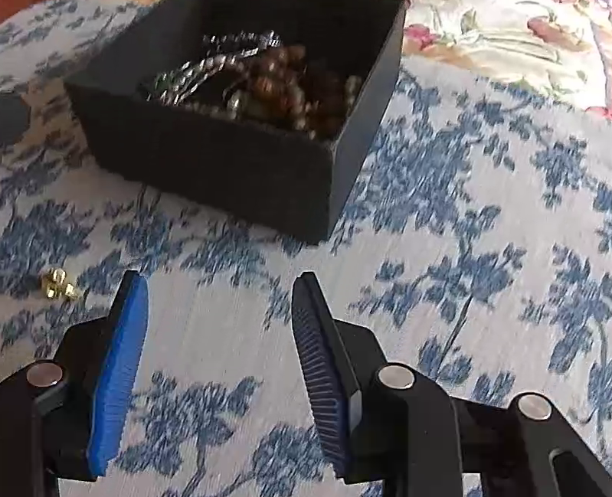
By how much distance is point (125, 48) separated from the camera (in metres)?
0.21

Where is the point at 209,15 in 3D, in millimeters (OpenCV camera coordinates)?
(-57, -144, 262)

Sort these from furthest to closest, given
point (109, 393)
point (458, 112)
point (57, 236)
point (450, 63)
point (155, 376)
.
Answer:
point (450, 63) > point (458, 112) > point (57, 236) > point (155, 376) > point (109, 393)

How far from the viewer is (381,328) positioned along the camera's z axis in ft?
0.59

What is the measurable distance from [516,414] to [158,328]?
0.14 m

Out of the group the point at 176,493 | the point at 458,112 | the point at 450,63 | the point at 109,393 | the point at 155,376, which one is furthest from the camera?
the point at 450,63

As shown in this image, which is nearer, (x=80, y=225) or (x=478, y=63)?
(x=80, y=225)

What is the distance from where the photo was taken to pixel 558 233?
7.98 inches

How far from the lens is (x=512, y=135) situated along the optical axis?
0.790ft

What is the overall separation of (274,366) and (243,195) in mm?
71

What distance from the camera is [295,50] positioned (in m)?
0.23

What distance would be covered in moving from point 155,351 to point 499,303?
0.14 metres

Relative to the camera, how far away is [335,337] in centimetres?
9.5

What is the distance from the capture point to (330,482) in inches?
5.73

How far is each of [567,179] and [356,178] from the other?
0.12m

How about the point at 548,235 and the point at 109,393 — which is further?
the point at 548,235

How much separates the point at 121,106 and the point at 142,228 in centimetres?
5.7

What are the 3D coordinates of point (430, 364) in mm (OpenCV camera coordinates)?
(48, 44, 170)

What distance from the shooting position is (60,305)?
7.09 inches

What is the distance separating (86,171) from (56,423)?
18.6 cm

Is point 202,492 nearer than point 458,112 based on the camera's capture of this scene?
Yes

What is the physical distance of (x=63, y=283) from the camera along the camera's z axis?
182mm

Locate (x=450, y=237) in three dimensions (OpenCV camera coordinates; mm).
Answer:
(65, -3, 203)
